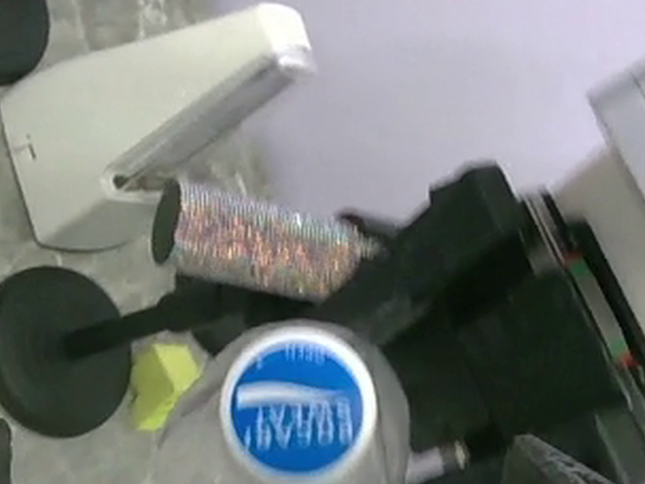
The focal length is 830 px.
How far away from the viewer does the point at (194, 306) sit?
=> Approx. 44.0 centimeters.
Does the point at (204, 124) or the point at (105, 266) sit farther from the camera?
=> The point at (105, 266).
i need the depth for the point at (145, 347)
=> Approx. 57.9 centimeters.
State how much farther from the camera the point at (92, 465) is than the point at (544, 438).
=> Approx. 30.9 centimeters.
Tell me if the point at (535, 143) is nearer to the camera than 100 centimeters. Return a boolean.
=> True
Say how far the point at (145, 347) is from the point at (105, 266).
=> Approx. 6.3 centimeters.
how far apart the point at (535, 143) and the point at (544, 438)
=> Approx. 49.9 centimeters.
For the log: distance between the point at (92, 465) and the point at (194, 306)?
=> Approx. 15.5 centimeters.
